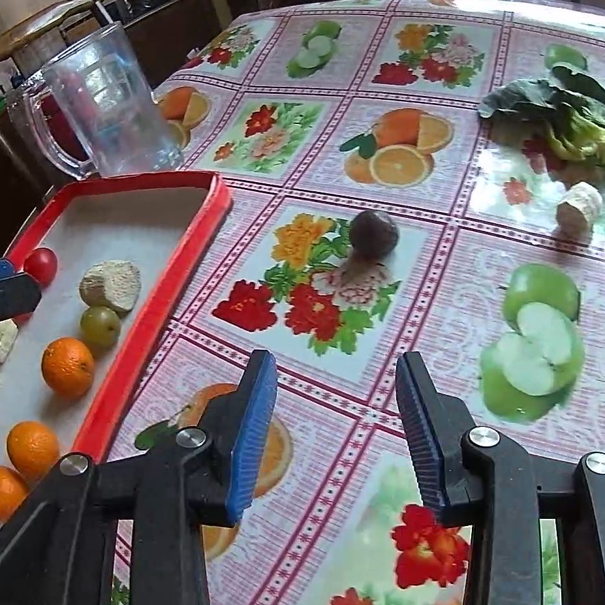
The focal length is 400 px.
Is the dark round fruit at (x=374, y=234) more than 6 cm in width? no
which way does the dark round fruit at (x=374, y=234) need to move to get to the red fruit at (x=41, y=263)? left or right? left
